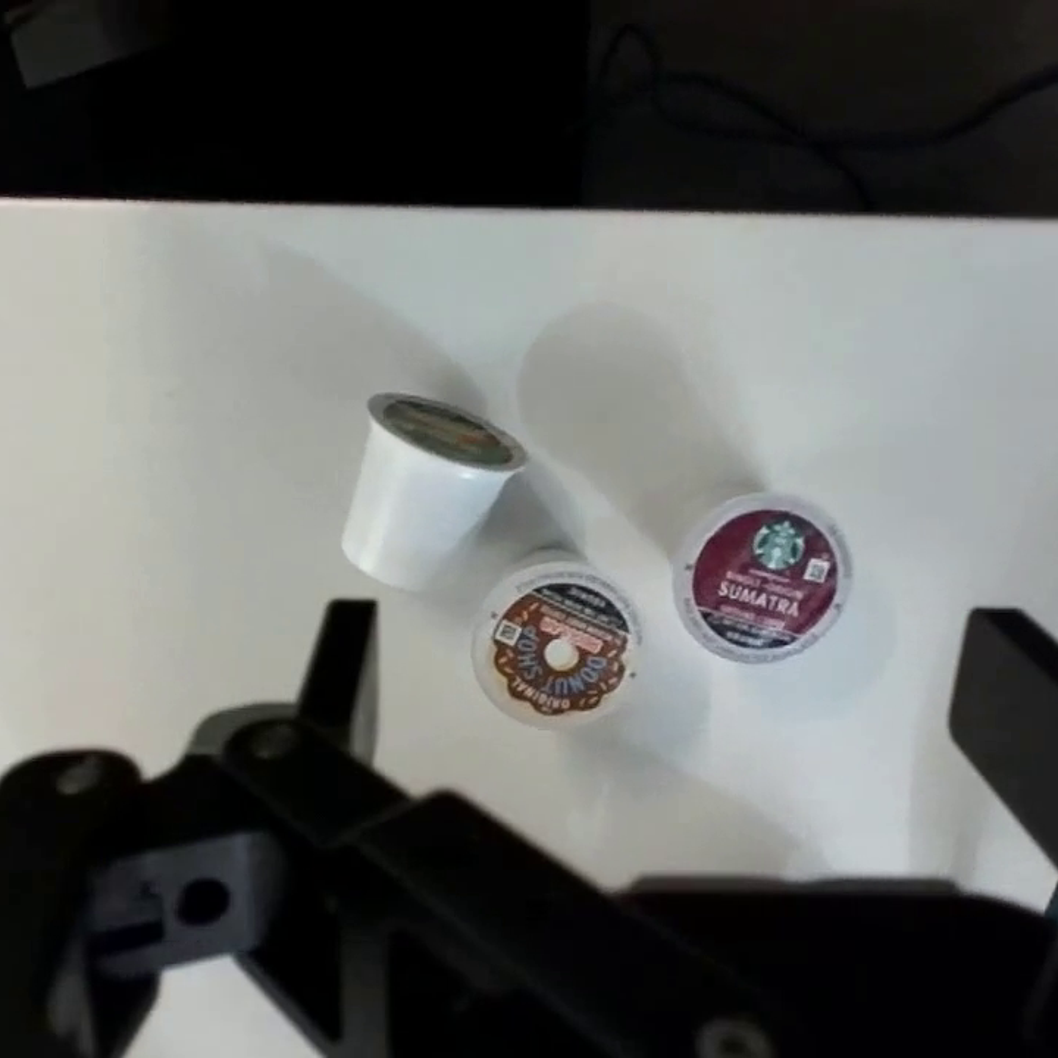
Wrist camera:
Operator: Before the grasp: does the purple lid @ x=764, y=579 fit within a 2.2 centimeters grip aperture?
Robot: No.
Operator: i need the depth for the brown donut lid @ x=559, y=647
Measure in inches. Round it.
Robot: 12 inches.
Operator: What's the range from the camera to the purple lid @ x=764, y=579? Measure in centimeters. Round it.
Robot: 31 centimeters.
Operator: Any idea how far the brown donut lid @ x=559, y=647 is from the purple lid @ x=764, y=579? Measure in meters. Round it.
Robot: 0.06 meters.
